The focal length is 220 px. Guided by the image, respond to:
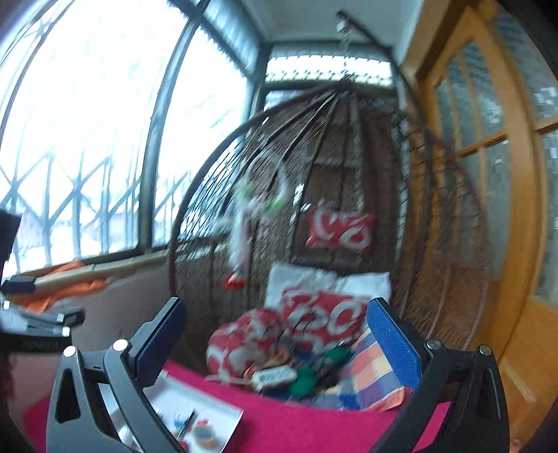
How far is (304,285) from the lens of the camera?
95.4 centimetres

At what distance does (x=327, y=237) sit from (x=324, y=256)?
14.7 centimetres

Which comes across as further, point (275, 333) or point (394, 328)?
point (275, 333)

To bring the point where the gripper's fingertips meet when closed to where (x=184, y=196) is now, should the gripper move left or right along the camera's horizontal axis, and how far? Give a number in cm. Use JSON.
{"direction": "left", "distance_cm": 26.9}

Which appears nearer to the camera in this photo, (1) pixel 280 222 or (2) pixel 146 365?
(2) pixel 146 365

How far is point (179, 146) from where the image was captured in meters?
0.991

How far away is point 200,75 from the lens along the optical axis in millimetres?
932

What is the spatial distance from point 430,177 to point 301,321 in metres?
0.832

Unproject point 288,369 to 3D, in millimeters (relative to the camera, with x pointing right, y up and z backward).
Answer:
(36, -409, -557)

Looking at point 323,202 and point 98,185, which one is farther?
point 323,202

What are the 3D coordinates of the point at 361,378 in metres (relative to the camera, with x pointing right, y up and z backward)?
(0.263, -0.447, -0.517)

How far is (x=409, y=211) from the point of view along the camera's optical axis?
831mm

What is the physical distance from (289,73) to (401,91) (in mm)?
949

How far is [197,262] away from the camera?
696 millimetres

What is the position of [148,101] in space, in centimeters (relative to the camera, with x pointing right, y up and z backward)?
(-56.8, 58.8, -68.6)

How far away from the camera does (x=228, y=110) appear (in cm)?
131.8

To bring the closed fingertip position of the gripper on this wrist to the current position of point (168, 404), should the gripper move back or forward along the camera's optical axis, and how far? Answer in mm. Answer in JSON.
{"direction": "forward", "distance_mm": 234}

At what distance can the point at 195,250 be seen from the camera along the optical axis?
26.93 inches

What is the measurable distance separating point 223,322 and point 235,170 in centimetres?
55.3

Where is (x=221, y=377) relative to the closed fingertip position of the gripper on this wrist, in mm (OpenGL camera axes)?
(-157, -368, -367)

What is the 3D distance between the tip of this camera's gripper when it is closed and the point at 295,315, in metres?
0.768

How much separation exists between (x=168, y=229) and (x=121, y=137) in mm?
538

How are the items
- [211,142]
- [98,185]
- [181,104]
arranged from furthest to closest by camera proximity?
[211,142]
[181,104]
[98,185]

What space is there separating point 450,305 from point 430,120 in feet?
3.342

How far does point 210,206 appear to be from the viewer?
0.704 m

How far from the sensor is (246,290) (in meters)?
0.907

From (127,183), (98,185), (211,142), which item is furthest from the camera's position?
(211,142)
